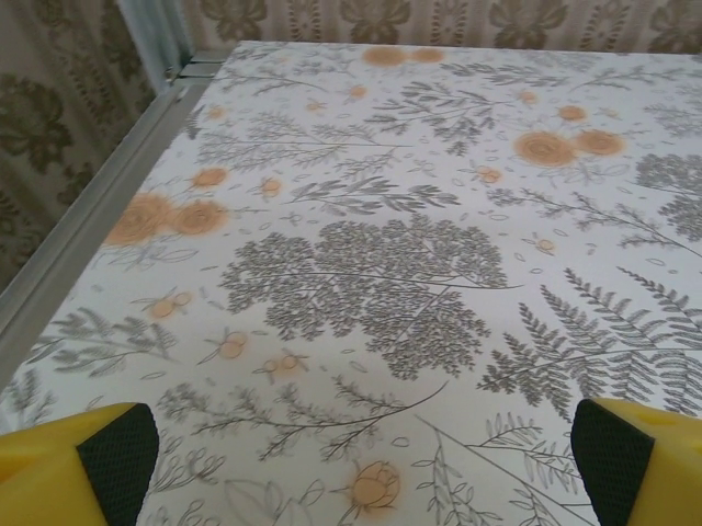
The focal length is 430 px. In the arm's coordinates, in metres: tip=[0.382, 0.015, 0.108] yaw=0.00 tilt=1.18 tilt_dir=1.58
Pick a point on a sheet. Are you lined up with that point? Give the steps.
Sheet: pixel (364, 290)
Where the gripper would land, going straight down: (367, 514)
Error right in the picture ≈ 0.000 m
Error up in the picture ≈ 0.106 m
Picture right, in the arm's axes = (cos(yaw), sin(yaw)) = (cos(0.00), sin(0.00)) = (1.000, 0.000)
Picture up, in the arm's axes = (-sin(yaw), cos(yaw)) = (0.000, 1.000)
Move = error right × picture right + error up × picture up = 0.000 × (1.000, 0.000) + 0.106 × (0.000, 1.000) = (0.000, 0.106) m
Target = tip + move = (0.382, 0.015) + (0.000, 0.106) = (0.382, 0.121) m
Length of the move = √(0.000² + 0.106²) = 0.106 m
Lined up (within 0.02 m)? 0.106 ≥ 0.02, so no
